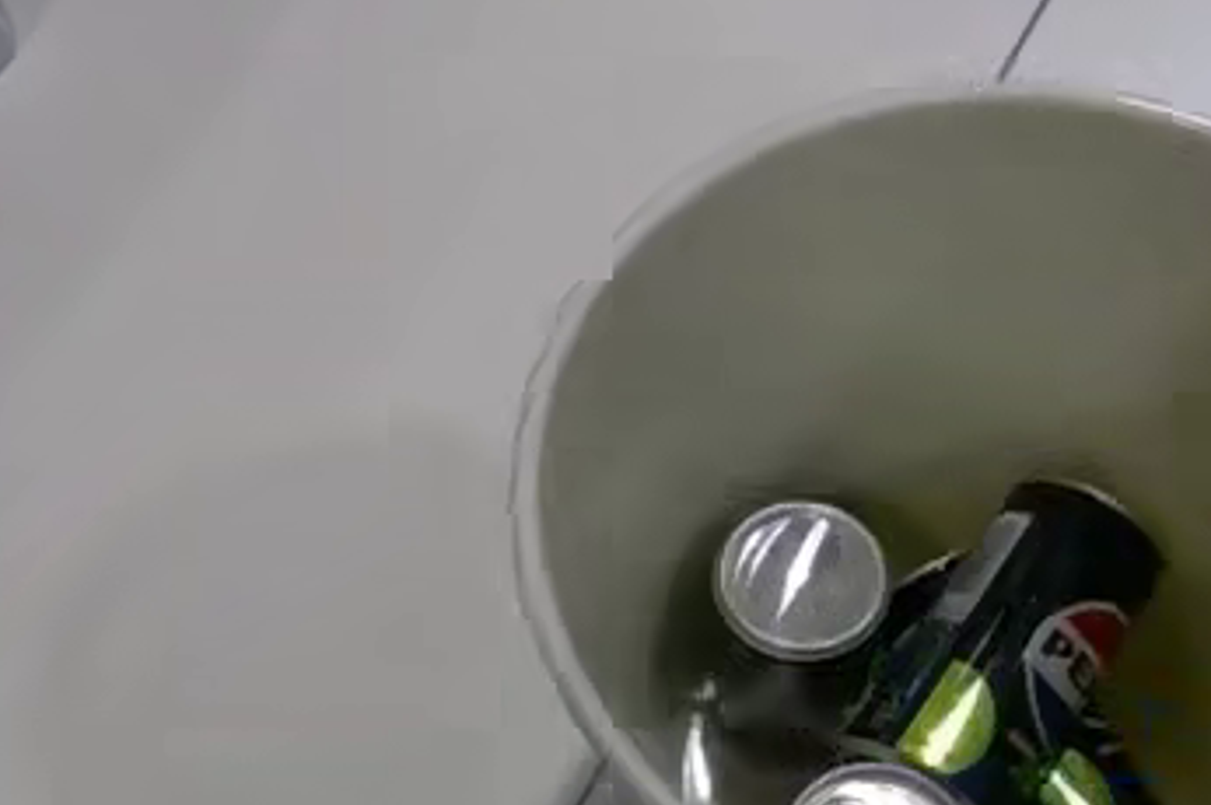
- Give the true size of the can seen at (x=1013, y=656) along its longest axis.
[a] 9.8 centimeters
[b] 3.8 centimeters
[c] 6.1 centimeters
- a
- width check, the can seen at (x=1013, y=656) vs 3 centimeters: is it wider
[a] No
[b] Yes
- b
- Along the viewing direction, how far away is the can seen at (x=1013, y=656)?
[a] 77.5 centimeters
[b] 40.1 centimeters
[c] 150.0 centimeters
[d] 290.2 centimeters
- b
